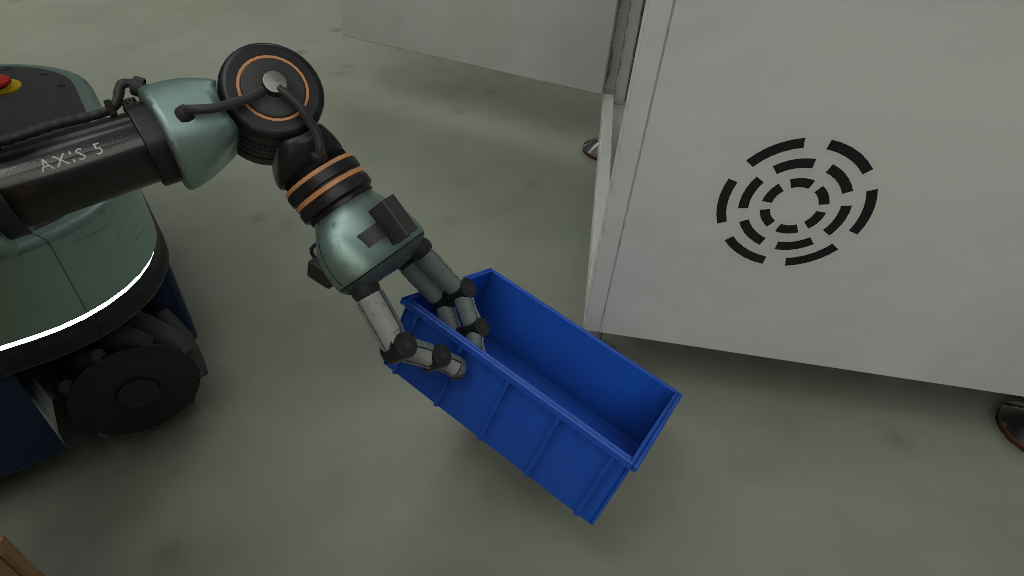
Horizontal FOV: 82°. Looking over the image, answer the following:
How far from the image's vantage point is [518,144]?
1.149 meters

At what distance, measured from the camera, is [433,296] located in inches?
19.37

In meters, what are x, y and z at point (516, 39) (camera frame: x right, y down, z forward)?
(0.008, -0.447, 1.061)

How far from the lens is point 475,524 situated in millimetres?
557

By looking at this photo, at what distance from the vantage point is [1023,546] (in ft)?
1.890

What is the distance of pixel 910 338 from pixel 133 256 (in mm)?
740

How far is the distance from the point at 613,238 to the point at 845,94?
0.715 feet

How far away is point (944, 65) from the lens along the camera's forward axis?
0.425 metres

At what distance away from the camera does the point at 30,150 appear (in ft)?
1.143

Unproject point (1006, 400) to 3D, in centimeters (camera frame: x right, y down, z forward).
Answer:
(60.5, 13.8, 72.1)

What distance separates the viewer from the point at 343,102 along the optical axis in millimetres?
1242

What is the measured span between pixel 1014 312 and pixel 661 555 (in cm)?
39.8

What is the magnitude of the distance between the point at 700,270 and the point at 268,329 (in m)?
0.515

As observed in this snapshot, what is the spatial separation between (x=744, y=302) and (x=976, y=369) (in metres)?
0.249

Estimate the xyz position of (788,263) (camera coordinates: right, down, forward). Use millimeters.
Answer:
(258, -23, 549)

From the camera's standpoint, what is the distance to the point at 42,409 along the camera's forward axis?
540mm

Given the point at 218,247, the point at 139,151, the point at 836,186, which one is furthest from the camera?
the point at 218,247

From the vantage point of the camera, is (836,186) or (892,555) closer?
(836,186)

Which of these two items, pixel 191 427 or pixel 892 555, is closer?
pixel 892 555

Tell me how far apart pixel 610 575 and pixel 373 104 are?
1036 mm

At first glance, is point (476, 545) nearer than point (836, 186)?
No

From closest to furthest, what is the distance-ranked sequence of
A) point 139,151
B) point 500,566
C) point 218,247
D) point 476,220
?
point 139,151
point 500,566
point 218,247
point 476,220

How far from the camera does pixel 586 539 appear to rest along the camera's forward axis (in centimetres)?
55.3
